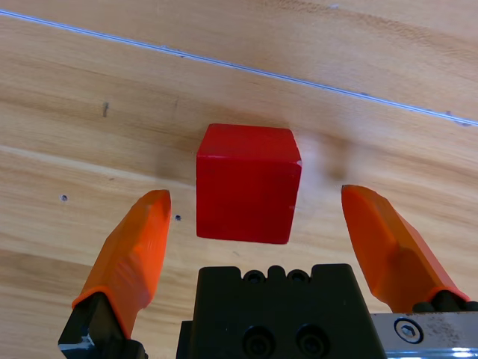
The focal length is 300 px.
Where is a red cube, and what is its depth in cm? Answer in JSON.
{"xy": [248, 164], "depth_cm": 11.0}
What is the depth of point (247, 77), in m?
0.134
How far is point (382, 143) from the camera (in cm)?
14.6
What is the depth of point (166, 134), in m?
0.149
